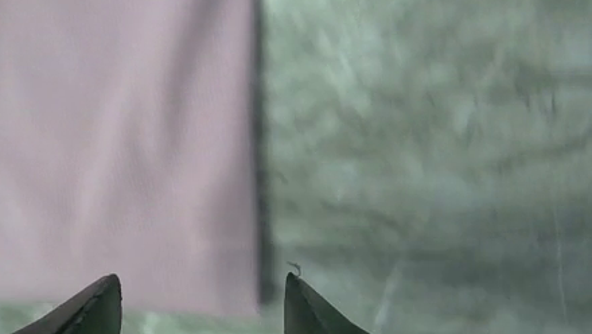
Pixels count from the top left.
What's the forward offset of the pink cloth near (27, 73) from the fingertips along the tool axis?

Close to 9.3 centimetres.

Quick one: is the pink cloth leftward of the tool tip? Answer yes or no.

Yes.

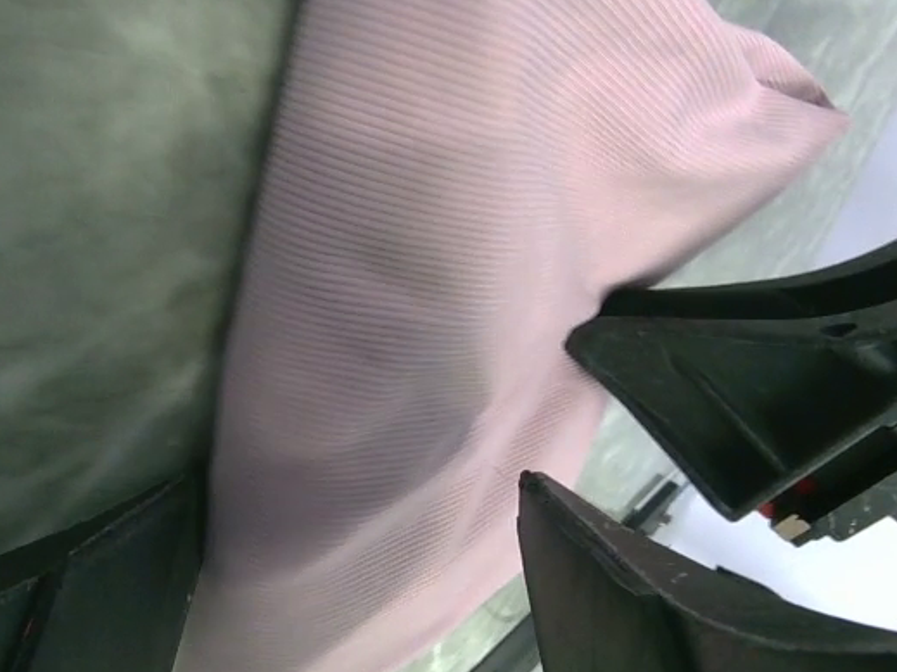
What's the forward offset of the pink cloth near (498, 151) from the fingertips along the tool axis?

Close to 3.0 centimetres.

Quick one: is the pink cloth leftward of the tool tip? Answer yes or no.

No.

